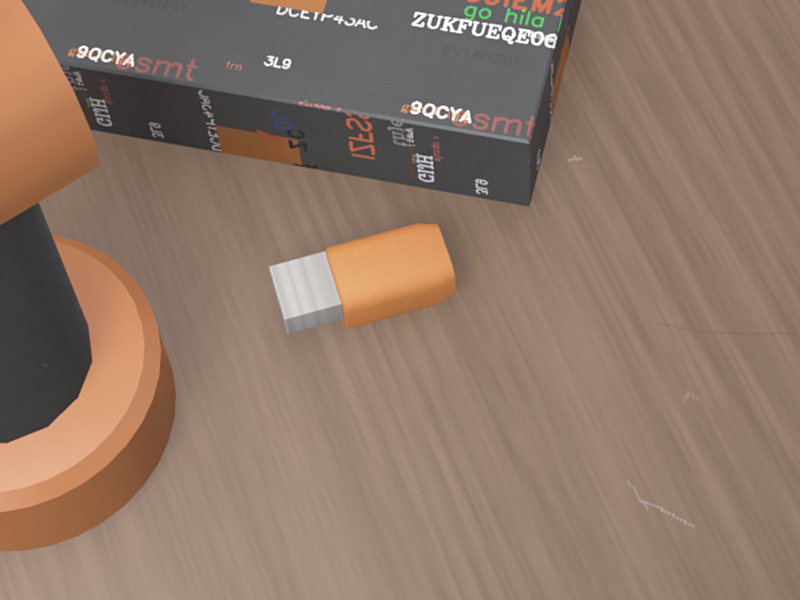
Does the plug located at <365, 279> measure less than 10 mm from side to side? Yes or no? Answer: No.
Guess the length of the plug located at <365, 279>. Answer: 52 mm.
